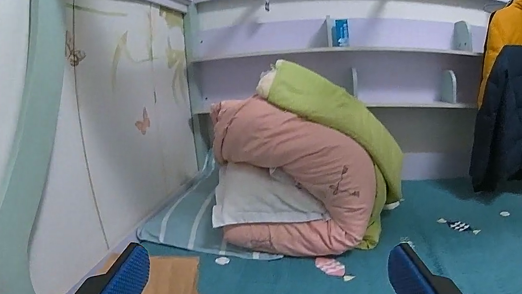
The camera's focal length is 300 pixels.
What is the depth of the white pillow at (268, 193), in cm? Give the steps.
Physical span ≈ 16.6 cm
Endpoints: (267, 170), (270, 223)
Apparent span = √((270 - 267)² + (223 - 170)²) = 53 px
Distance from the camera = focal length · physical span / apparent span = 300 · 16.6 / 53 = 94.0 cm
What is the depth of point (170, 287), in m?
0.550
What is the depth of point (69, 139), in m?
0.681
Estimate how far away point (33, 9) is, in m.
0.477
